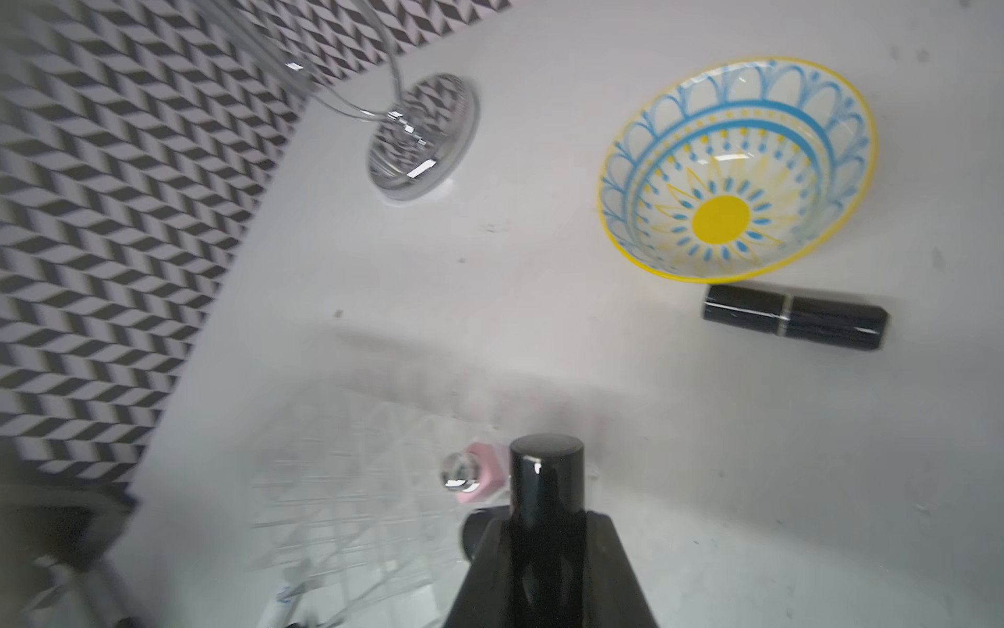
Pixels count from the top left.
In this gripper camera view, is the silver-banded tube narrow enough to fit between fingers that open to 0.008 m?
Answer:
No.
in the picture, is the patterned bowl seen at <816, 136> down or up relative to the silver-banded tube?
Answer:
Up.
